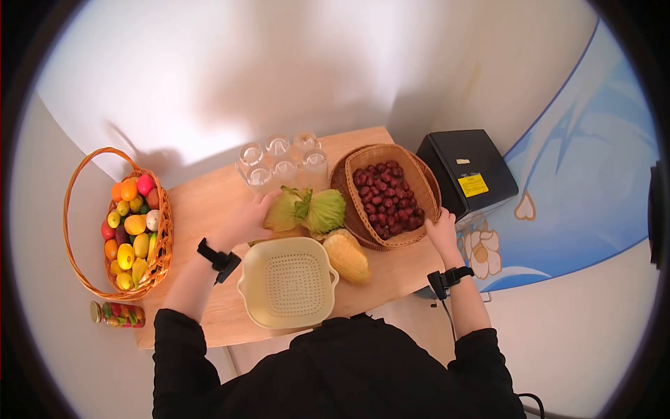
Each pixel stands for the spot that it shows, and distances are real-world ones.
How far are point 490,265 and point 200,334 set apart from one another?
1.146 m

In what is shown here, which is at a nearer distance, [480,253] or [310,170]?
[310,170]

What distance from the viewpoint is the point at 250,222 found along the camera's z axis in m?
0.405

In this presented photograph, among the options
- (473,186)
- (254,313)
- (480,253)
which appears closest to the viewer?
(254,313)

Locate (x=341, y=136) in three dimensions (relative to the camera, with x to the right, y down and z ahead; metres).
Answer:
(0.017, -0.291, 0.762)

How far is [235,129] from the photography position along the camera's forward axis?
24.79 inches

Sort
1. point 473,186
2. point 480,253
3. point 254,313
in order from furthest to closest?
1. point 480,253
2. point 473,186
3. point 254,313

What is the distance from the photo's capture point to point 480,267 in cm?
92.5

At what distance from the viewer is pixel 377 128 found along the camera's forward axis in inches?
30.82

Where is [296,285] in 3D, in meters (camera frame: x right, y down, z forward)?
(-0.112, 0.193, 0.562)

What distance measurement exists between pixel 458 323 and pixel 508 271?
26.42 inches

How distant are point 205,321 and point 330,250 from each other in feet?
1.495

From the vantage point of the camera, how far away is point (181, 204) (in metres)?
0.630

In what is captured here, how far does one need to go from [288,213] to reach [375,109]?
0.644m

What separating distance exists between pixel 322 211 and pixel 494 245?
32.83 inches

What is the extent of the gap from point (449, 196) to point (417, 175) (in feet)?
0.381

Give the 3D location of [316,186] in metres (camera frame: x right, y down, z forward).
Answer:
(-0.054, -0.077, 0.566)

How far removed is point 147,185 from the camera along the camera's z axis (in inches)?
19.56

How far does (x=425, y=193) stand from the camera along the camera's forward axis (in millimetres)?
593

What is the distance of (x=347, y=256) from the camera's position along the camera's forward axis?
51.4cm

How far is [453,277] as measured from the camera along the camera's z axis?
0.390 m

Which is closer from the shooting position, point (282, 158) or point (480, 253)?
point (282, 158)
